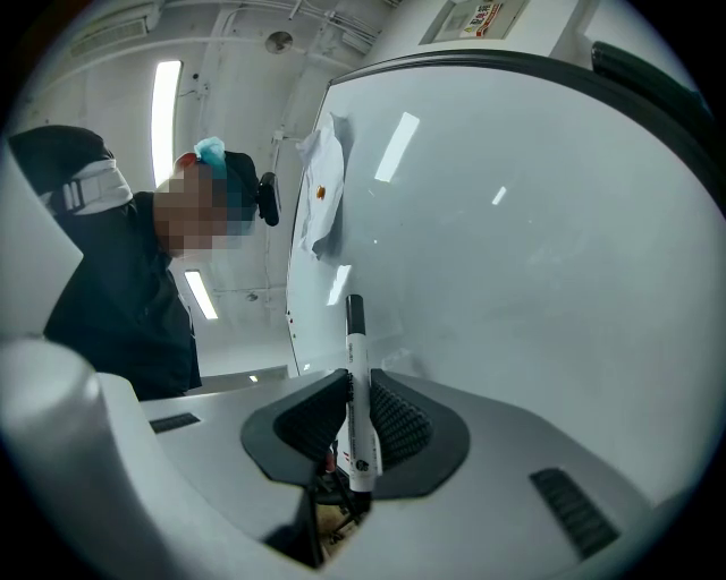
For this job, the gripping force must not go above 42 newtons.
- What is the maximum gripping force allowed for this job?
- The maximum gripping force allowed is 42 newtons.
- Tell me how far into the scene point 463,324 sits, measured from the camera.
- About 4.7 inches
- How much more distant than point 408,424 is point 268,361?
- About 117.0 inches
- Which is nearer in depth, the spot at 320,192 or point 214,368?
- The spot at 320,192
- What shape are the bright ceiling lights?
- The ceiling lights are long, narrow rectangles.
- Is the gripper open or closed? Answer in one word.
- Closed
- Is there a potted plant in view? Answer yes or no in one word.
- No
